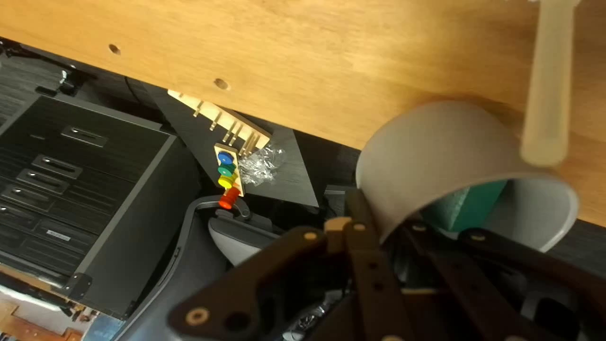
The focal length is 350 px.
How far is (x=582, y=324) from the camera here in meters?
0.092

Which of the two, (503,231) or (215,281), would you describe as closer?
(215,281)

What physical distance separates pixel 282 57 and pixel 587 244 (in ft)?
4.571

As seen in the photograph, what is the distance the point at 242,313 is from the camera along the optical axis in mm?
87

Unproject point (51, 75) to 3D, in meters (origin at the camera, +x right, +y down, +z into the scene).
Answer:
(-1.230, -0.472, 1.691)

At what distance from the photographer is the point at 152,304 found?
1048 millimetres

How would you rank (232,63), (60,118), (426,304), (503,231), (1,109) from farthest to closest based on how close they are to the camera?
(1,109), (60,118), (232,63), (503,231), (426,304)

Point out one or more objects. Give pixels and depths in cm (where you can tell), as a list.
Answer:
- green block (476,203)
- gray measuring cup (435,147): 14.3 cm
- upright wooden dowel (549,85): 8.4 cm

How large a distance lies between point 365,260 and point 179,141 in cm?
146.7

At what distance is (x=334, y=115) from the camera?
0.221 meters

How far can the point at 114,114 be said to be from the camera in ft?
4.834

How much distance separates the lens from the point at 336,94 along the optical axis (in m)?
0.206

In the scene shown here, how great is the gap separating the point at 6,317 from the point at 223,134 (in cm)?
141.8

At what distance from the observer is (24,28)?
256 mm

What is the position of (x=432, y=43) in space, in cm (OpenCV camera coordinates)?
(5.9, -5.9, 16.0)

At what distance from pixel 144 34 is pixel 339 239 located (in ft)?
0.601

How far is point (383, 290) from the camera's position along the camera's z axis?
0.285 feet

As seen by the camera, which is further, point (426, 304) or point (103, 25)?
point (103, 25)
